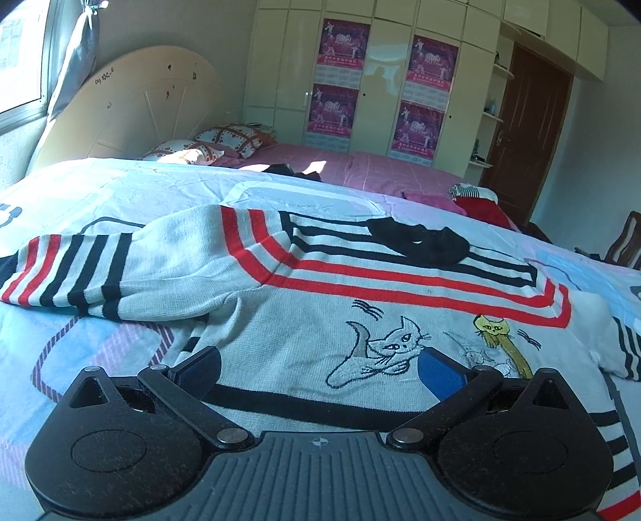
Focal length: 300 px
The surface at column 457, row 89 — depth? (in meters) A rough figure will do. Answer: about 2.05 m
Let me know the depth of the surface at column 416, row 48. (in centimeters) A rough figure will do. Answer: about 190 cm
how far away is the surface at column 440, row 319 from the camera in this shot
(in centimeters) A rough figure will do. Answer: about 29 cm
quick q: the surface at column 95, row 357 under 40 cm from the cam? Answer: yes
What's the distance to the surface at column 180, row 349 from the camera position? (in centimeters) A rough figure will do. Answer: about 22 cm
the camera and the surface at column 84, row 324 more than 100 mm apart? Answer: yes
